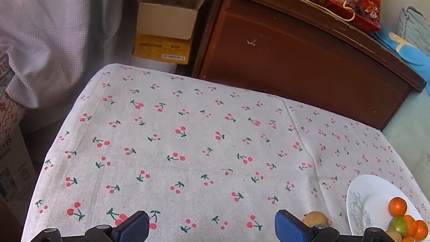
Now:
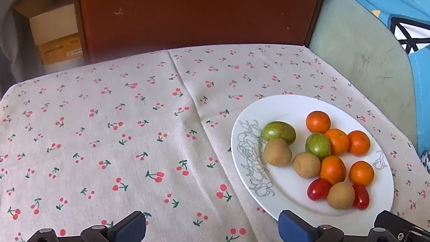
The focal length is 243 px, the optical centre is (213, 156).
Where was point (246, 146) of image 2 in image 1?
[355, 215]
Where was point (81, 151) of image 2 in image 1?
[210, 173]
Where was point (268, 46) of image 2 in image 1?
[356, 123]
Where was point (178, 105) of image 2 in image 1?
[300, 159]
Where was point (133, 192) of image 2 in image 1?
[267, 233]
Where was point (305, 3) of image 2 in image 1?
[395, 94]
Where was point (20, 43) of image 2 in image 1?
[121, 22]
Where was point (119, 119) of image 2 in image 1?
[248, 153]
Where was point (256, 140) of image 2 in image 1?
[359, 212]
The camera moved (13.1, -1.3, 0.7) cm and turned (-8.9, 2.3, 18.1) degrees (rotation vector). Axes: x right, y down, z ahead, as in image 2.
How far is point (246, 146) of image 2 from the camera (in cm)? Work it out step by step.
Match in image 1: (355, 215)
Lens distortion: too large to triangulate
Estimated depth ≈ 24.7 cm
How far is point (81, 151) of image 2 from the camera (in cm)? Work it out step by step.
Match in image 1: (210, 173)
Lens distortion: too large to triangulate
Estimated depth ≈ 23.6 cm
